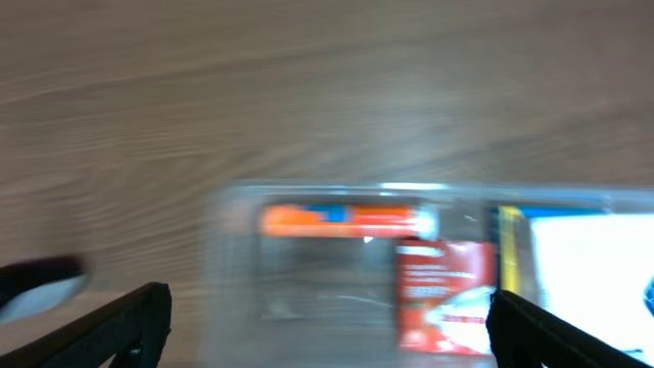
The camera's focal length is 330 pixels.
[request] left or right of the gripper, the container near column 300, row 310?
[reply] left
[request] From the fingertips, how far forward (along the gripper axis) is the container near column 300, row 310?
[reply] 150 millimetres
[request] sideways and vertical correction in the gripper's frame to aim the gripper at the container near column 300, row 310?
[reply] left 25 millimetres, down 162 millimetres
